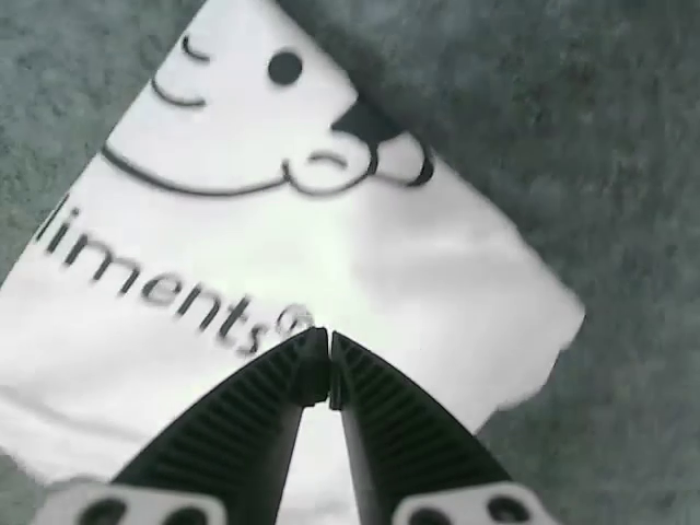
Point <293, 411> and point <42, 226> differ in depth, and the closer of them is point <293, 411>.
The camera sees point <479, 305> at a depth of 17.5 cm.
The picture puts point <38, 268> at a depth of 17.3 cm.
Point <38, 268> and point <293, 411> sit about 12.1 cm from each other.
